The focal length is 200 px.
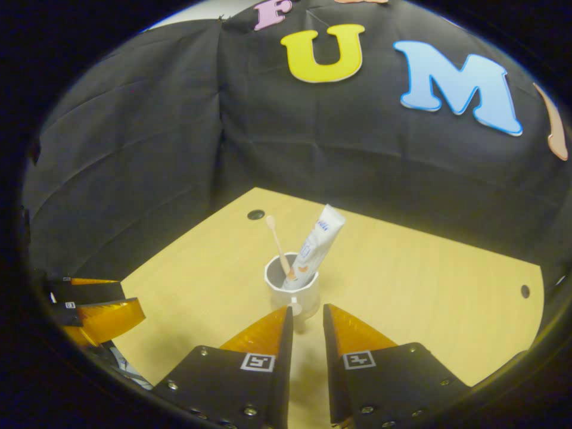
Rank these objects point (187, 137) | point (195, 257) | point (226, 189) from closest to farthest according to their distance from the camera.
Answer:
point (195, 257), point (187, 137), point (226, 189)

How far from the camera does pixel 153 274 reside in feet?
1.503

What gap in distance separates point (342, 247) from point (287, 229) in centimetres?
17.7

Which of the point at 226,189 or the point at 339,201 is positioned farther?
the point at 226,189

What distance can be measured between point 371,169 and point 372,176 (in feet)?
0.092

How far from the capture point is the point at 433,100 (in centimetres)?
31.0

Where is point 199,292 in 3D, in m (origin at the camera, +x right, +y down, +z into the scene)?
(-0.218, 0.214, 0.400)

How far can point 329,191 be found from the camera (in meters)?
0.724

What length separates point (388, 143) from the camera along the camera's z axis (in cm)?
48.7

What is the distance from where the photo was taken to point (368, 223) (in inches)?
22.35

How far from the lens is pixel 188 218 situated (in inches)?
39.50

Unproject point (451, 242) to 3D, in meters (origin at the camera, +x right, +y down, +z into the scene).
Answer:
(0.510, 0.097, 0.420)

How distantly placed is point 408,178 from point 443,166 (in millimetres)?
127

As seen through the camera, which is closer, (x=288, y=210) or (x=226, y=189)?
(x=288, y=210)

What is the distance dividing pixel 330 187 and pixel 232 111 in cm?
67.1

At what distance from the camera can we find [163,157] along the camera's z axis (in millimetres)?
738

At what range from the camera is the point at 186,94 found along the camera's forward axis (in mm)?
660

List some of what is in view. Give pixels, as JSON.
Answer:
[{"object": "cup handle", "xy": [297, 307]}]
